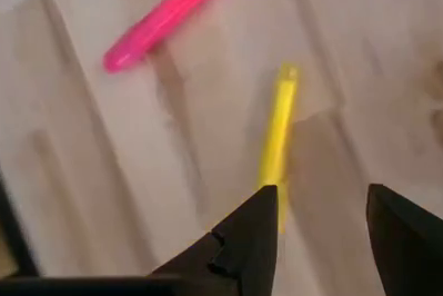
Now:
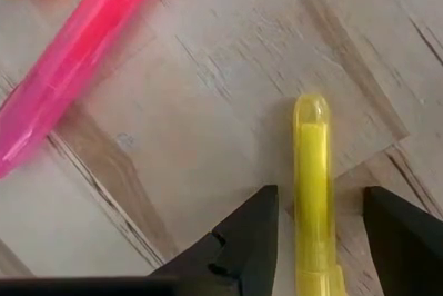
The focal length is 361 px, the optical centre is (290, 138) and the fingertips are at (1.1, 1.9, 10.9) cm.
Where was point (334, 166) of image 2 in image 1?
[295, 113]
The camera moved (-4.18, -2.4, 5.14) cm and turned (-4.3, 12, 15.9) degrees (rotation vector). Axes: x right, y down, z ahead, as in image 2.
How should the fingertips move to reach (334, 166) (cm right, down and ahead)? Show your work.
In image 1: (295, 113)
Lens distortion: small
Without the rotation = (295, 113) rotated by (4.3, -12, -15.9) degrees = (208, 95)
Parallax in x = 208 − 334 = -126 px
Pixels from centre = 208 − 290 = -82 px
Depth = (focal length × move right − pixels from centre × move ahead) ÷ parallax = (361 × (-4.18) − (-82) × 5.14) ÷ (-126) = (-1508.98 − (-421.48)) ÷ (-126) = -1087.5 ÷ (-126) = 8.6 cm
Right of the camera = (x − centre x) × depth ÷ focal length = (334 − 290) × 8.6 ÷ 361 = 1.0 cm
Down from the camera = (y − centre y) × depth ÷ focal length = (166 − 138) × 8.6 ÷ 361 = 0.7 cm
Offset = (right, down, depth) − fingertips = (1.0, 0.7, 8.6) − (1.1, 1.9, 10.9) = (-0.1, -1.2, -2.3) cm
Between the fingers? no
